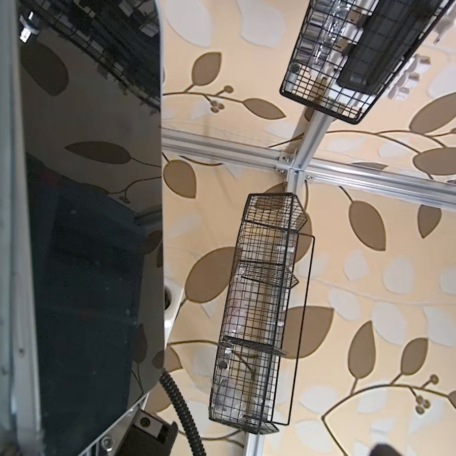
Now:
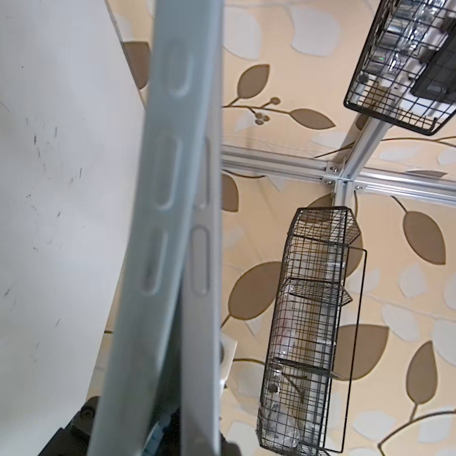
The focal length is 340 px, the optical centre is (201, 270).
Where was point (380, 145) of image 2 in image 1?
[326, 137]
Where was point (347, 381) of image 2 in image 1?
[294, 359]
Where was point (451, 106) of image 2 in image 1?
[370, 97]
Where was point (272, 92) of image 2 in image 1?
[225, 80]
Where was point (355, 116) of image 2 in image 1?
[301, 107]
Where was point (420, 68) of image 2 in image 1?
[342, 61]
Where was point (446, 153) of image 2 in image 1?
[386, 146]
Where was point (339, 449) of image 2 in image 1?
[286, 422]
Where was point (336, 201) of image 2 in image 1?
[288, 189]
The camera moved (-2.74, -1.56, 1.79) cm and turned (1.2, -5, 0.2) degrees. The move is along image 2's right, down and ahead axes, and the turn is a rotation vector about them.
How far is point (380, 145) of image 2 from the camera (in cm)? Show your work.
In image 1: (326, 137)
Lens distortion: small, but non-square pixels can throw off triangulation
Estimated depth ~ 63.2 cm
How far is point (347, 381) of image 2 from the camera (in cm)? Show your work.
In image 1: (294, 359)
Lens distortion: small, but non-square pixels can throw off triangulation
Estimated depth ~ 62.9 cm
